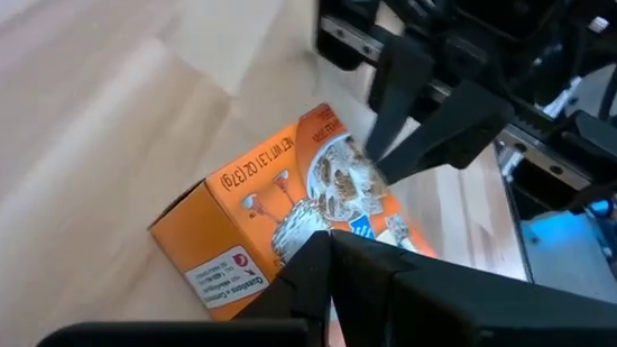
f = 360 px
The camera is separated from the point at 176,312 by 10.4 centimeters.
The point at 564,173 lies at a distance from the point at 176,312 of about 20.3 centimeters.
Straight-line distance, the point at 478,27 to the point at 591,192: 10.7 centimeters.
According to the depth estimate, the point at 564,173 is 19.8 centimeters from the camera.
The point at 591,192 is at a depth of 19.9 centimeters.
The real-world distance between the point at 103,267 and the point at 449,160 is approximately 16.5 centimeters.
